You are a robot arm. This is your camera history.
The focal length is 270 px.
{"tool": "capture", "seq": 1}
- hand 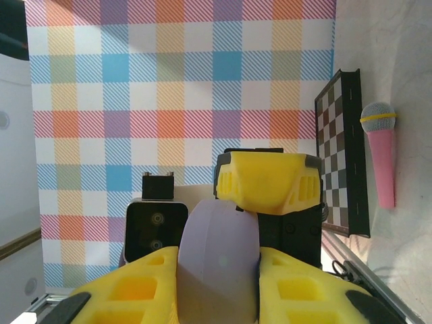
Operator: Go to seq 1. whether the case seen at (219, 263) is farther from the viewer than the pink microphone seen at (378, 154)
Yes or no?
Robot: No
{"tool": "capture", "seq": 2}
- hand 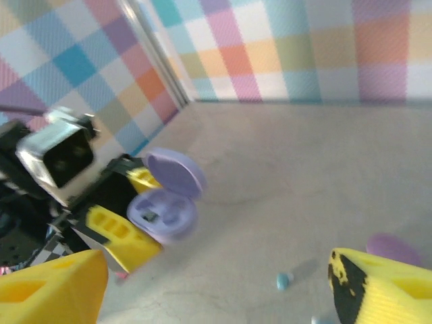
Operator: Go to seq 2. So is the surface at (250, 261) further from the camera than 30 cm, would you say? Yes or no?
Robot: Yes
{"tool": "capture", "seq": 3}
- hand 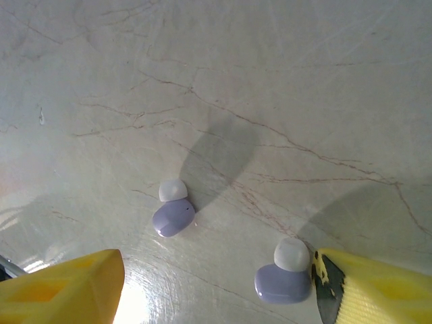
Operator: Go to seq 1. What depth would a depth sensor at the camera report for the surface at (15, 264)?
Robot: 183.0 cm
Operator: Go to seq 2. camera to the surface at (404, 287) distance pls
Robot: 6.9 cm
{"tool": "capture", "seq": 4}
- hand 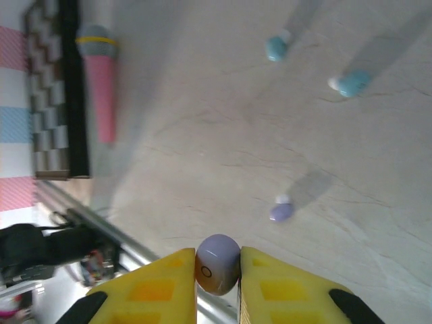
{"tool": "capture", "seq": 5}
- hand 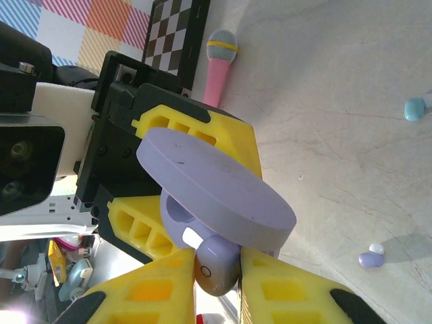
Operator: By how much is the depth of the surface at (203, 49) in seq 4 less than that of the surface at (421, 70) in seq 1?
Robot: 7.8 cm
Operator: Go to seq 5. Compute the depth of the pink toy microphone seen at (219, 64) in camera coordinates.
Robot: 43.2 cm
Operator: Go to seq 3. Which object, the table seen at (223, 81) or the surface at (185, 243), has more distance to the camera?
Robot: The surface at (185, 243)
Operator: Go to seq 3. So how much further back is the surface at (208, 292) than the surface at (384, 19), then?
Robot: 6.4 cm
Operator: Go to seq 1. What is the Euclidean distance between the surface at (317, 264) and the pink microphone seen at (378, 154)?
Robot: 35.8 cm
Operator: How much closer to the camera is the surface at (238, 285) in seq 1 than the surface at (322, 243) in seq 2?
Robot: 32.3 cm
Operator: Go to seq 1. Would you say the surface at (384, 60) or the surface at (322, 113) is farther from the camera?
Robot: The surface at (322, 113)
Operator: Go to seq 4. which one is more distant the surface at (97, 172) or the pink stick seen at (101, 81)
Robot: The surface at (97, 172)
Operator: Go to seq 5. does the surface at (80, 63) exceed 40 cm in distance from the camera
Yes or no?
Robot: Yes
